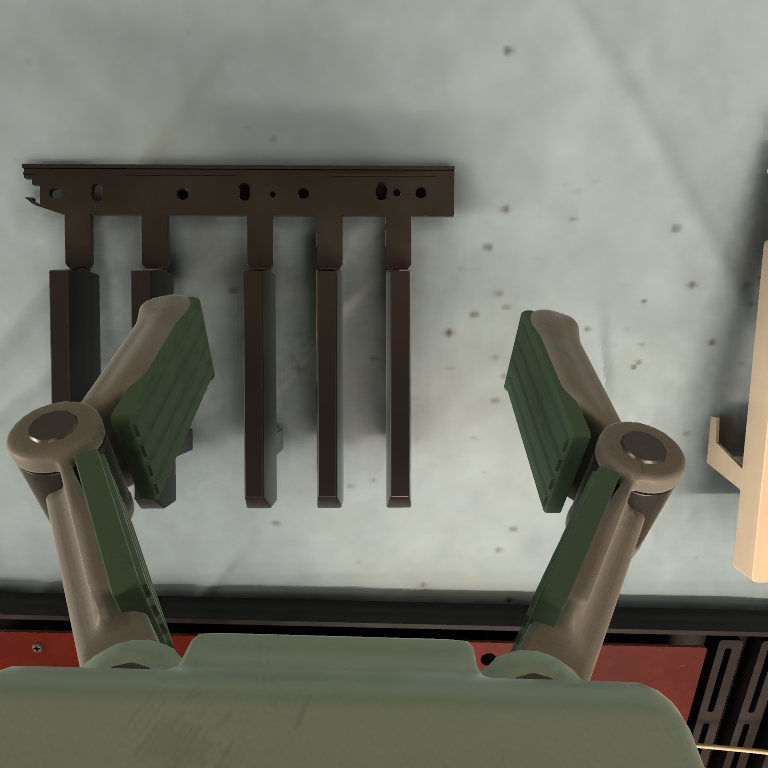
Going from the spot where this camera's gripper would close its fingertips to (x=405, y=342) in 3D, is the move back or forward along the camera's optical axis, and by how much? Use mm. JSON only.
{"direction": "forward", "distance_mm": 65}

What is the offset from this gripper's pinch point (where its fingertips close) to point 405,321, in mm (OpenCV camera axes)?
(14, -17, 65)

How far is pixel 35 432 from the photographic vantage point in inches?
3.67

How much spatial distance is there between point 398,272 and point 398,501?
8.6cm

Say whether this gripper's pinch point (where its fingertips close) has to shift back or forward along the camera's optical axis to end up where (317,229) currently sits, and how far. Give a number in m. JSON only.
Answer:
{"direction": "forward", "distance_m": 0.077}

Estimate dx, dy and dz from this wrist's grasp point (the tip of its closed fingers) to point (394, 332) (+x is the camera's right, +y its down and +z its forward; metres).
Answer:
(0.010, -0.013, 0.065)

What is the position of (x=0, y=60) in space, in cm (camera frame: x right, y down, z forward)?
(-14.2, -12.0, 20.1)

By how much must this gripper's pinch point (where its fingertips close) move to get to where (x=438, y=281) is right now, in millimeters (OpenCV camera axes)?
(29, -37, 93)

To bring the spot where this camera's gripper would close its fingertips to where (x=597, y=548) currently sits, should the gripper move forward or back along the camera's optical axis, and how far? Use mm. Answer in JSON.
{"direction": "back", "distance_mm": 54}

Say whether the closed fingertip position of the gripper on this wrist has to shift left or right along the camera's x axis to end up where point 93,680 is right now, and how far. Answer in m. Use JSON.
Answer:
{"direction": "left", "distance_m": 0.022}

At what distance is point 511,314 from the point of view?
0.767ft

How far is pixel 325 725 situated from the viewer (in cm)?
4.9

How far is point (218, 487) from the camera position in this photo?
0.845 ft

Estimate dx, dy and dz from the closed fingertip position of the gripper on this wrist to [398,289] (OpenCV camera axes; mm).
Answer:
(11, -28, 64)

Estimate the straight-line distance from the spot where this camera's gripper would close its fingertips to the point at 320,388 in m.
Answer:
0.068

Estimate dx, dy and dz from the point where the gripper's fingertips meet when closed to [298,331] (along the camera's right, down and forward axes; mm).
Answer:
(-31, -16, 99)

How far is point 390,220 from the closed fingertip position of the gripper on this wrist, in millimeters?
97

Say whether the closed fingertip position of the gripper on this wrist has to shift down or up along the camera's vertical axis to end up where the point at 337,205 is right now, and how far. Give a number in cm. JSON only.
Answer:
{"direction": "up", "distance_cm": 6.3}
